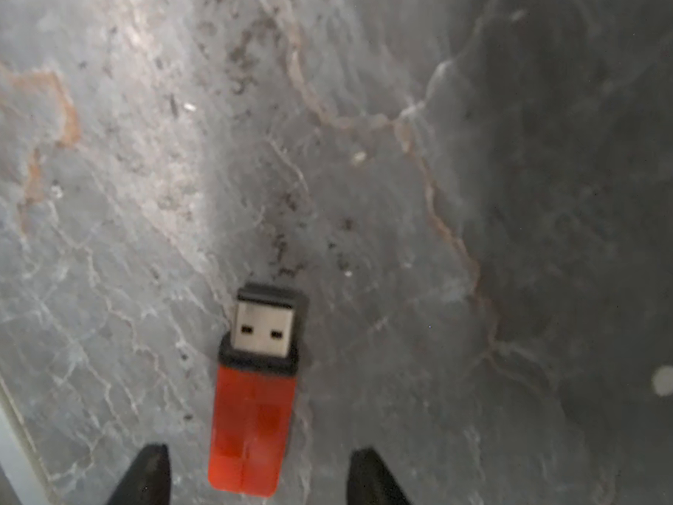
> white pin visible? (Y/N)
N
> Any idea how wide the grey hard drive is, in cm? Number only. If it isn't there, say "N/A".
N/A
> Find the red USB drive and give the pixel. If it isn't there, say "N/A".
(256,410)
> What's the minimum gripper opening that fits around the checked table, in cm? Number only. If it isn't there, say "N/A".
N/A
